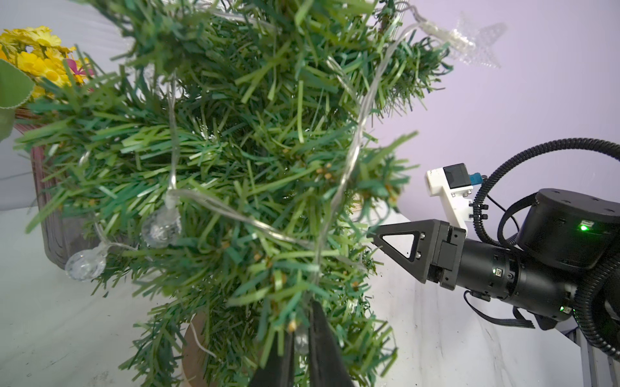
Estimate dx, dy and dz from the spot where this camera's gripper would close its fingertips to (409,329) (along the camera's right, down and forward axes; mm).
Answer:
(175, 169, 270)

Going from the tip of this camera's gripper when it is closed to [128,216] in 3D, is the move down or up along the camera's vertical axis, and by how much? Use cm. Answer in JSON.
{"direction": "up", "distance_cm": 3.9}

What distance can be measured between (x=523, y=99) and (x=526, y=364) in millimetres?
500

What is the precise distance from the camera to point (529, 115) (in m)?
0.487

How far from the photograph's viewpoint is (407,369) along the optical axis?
314 mm

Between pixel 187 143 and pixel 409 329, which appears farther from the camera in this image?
pixel 409 329

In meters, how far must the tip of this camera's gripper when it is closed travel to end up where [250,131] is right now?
0.082

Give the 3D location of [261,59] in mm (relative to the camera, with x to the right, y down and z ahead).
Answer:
(-18, -50, 90)

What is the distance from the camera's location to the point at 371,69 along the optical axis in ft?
0.334

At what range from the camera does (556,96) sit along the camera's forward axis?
1.484ft

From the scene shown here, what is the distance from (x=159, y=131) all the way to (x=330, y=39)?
0.278ft

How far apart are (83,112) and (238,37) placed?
72mm

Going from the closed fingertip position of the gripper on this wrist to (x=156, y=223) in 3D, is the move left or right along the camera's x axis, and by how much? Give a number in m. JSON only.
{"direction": "left", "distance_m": 0.066}

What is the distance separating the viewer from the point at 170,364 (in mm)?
141

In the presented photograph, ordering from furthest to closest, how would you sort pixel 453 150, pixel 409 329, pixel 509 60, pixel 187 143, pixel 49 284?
pixel 453 150 → pixel 509 60 → pixel 409 329 → pixel 49 284 → pixel 187 143

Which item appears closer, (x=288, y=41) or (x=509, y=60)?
(x=288, y=41)

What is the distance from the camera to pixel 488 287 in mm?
234

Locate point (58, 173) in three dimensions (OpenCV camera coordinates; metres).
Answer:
(-0.108, -0.007, 0.095)

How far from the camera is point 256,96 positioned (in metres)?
0.097

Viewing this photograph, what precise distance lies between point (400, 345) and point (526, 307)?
17.9cm

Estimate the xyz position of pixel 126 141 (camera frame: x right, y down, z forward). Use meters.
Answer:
(-0.077, -0.020, 0.093)

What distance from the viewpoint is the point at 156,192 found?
0.100 metres

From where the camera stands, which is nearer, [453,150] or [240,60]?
[240,60]

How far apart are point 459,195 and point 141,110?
1.038 ft

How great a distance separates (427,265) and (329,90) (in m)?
0.217

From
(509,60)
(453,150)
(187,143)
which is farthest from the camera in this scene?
(453,150)

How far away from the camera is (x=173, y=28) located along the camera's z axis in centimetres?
7.9
